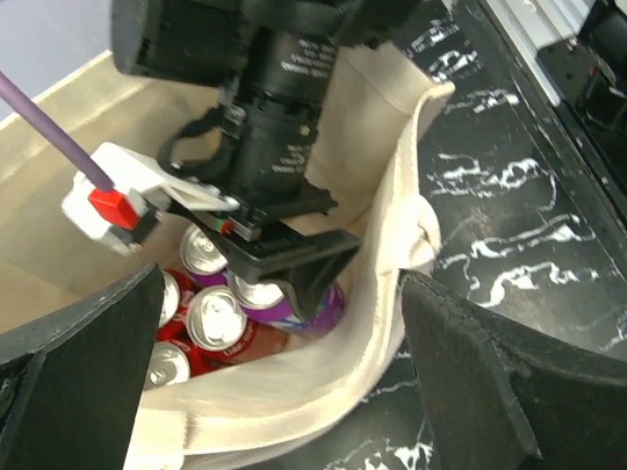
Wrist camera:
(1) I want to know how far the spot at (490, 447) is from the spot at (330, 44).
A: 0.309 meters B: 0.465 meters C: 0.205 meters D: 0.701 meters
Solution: C
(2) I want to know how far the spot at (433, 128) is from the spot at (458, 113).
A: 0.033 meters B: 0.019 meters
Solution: A
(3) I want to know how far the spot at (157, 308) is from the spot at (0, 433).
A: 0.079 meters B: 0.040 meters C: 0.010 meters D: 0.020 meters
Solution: A
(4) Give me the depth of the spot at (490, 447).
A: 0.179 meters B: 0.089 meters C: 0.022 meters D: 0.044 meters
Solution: B
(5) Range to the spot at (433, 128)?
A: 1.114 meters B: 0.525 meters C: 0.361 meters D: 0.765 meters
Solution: B
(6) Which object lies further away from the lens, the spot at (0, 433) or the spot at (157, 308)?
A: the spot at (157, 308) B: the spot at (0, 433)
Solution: A
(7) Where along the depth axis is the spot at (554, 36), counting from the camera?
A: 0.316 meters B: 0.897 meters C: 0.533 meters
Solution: C
